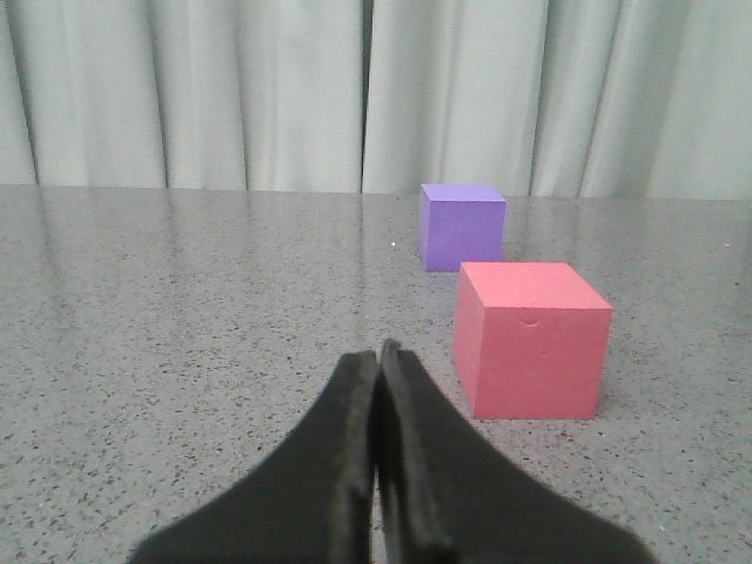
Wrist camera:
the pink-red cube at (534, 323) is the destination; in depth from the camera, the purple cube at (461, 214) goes closer
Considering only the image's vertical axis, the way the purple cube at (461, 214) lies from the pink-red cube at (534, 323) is up.
